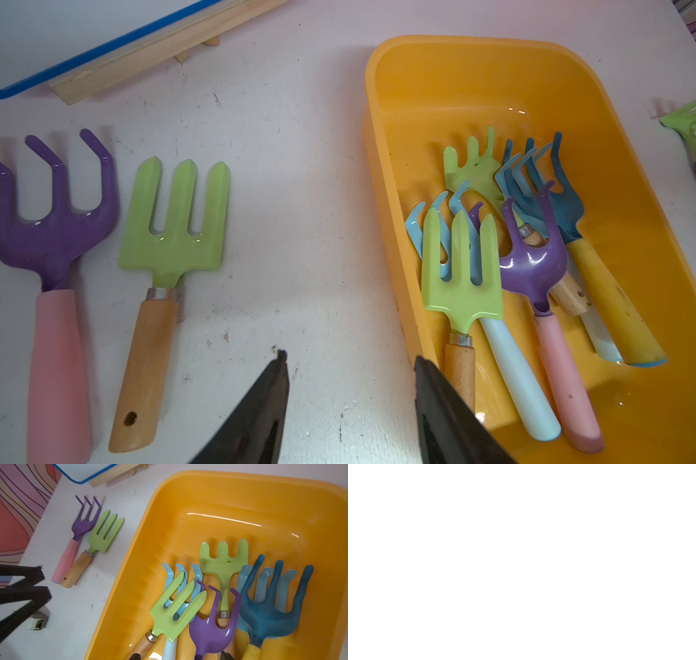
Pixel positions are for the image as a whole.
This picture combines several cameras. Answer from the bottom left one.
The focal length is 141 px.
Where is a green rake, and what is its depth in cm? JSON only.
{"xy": [224, 562], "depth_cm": 22.6}
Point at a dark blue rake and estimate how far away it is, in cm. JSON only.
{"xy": [269, 616], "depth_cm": 18.7}
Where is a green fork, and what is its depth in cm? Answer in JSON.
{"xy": [173, 610], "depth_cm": 22.5}
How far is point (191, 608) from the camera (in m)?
0.216
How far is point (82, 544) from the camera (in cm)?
35.2
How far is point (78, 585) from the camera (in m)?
0.329
